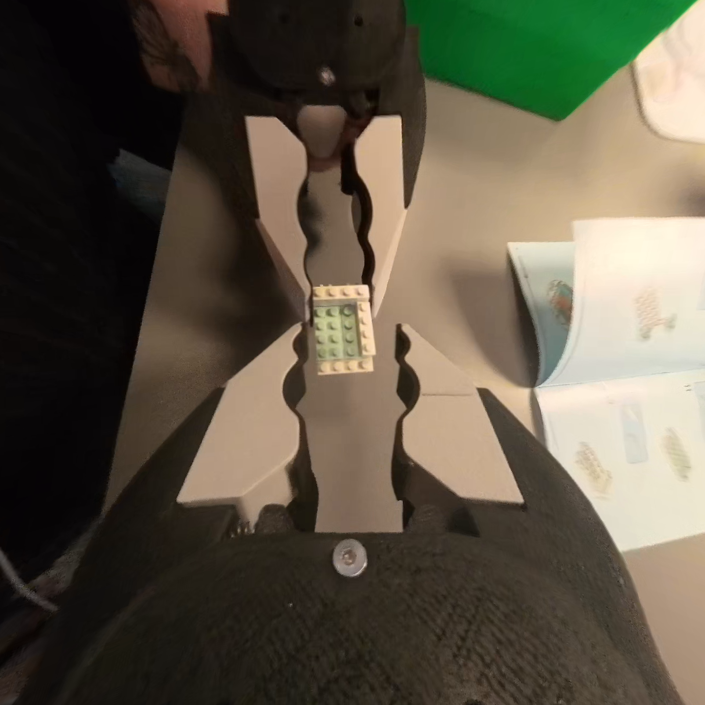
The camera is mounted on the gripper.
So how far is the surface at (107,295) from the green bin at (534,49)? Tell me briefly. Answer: Around 34.8 cm.
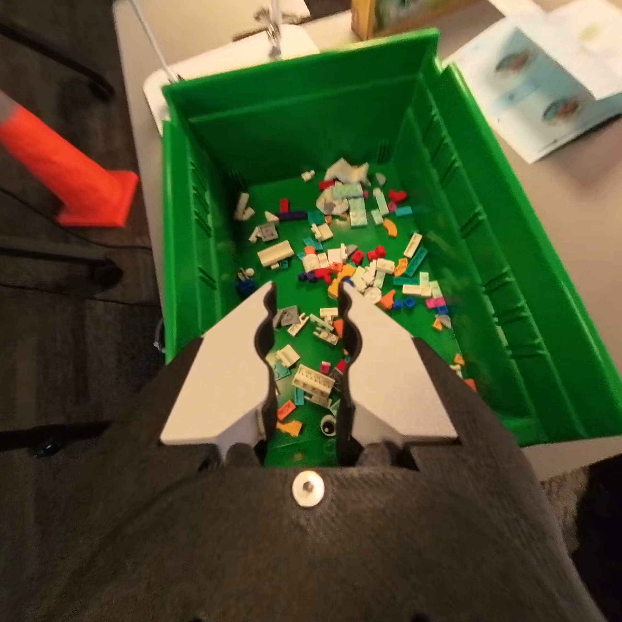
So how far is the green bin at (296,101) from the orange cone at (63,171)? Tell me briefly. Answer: Around 127.0 cm.
